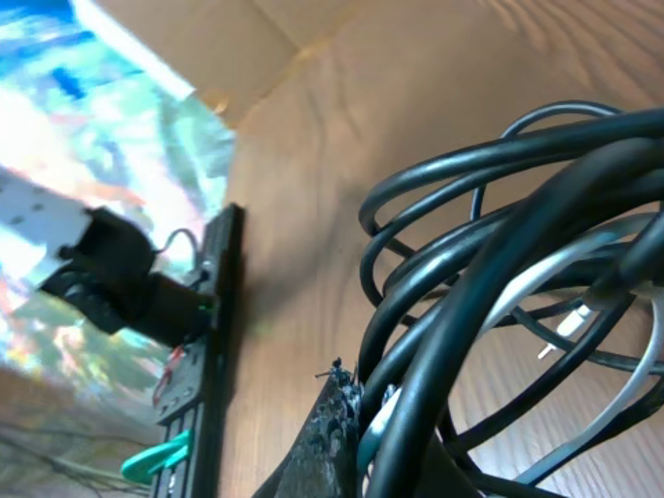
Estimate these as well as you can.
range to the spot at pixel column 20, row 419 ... 52.3 in
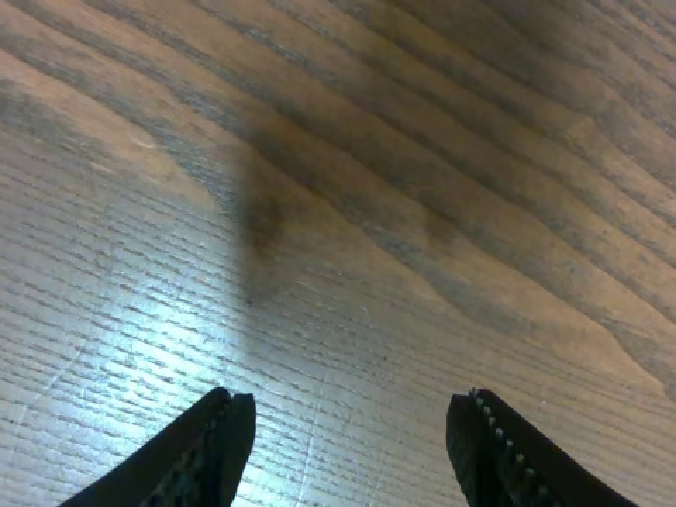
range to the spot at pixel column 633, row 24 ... 5.1 in
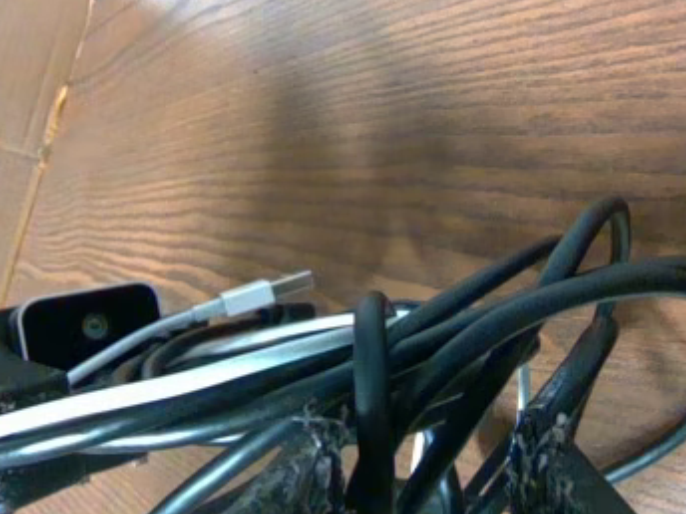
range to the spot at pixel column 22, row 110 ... 28.4 in
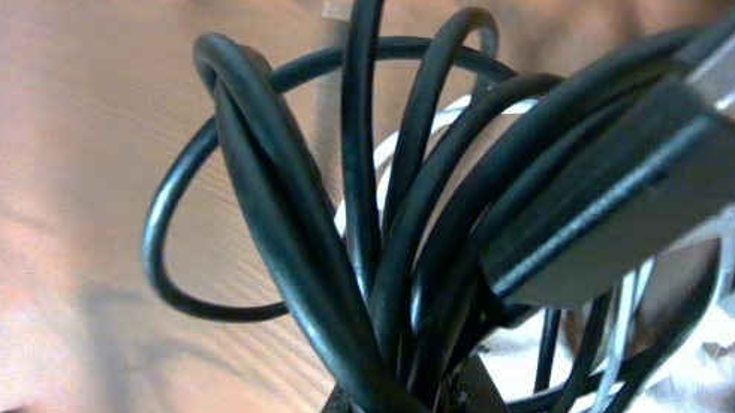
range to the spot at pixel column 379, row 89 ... 7.4 in
